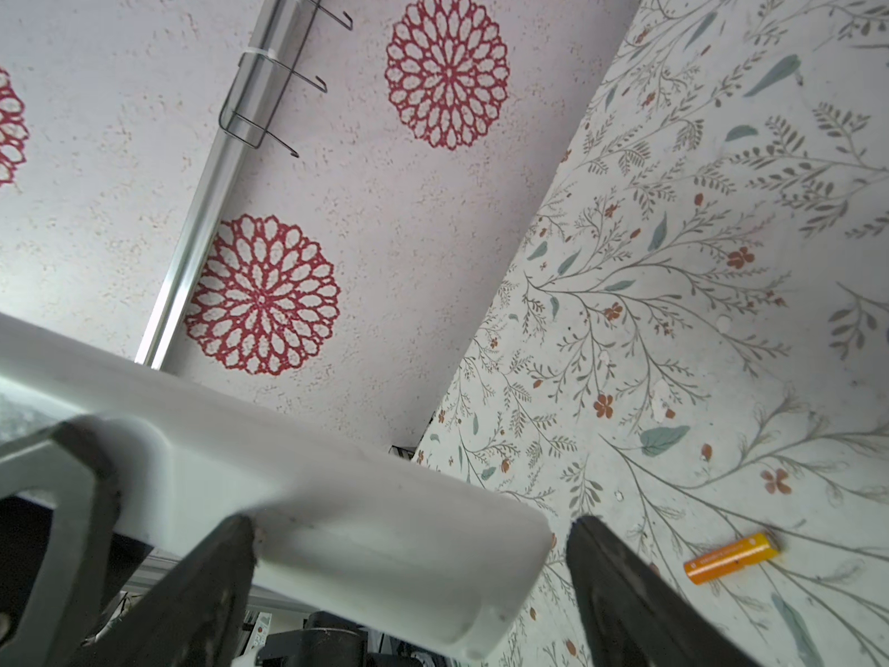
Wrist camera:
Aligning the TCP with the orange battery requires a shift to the right.
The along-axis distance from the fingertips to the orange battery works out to 4.9 cm.
